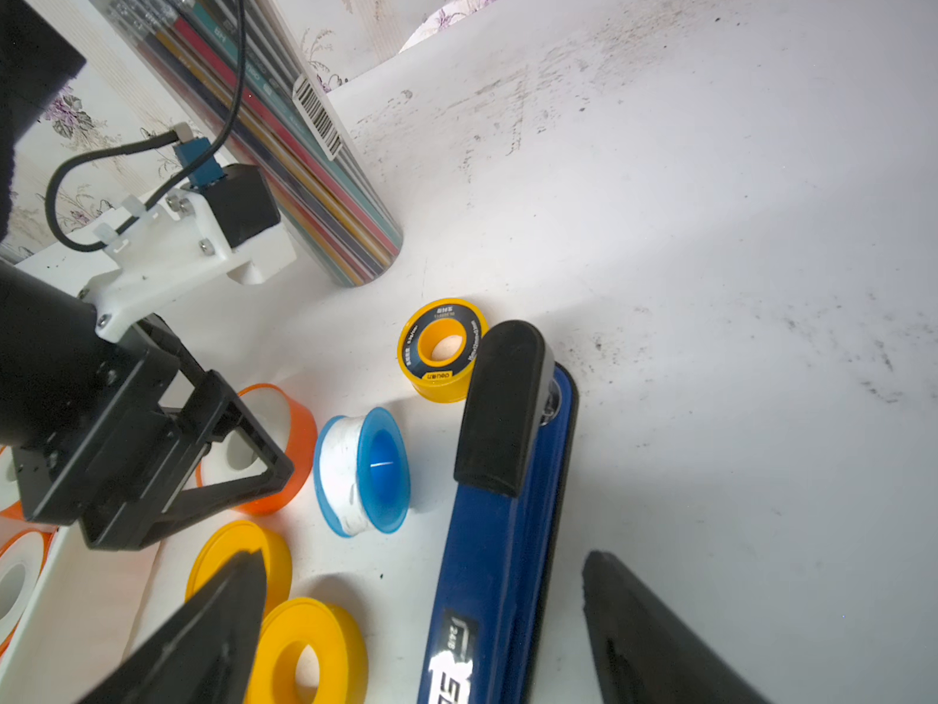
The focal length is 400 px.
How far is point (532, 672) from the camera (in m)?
0.154
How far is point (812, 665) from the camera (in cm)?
12.7
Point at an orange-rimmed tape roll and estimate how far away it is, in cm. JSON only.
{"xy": [286, 418], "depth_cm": 23.3}
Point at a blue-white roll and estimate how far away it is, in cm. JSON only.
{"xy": [361, 471], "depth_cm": 17.0}
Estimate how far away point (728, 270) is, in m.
0.196
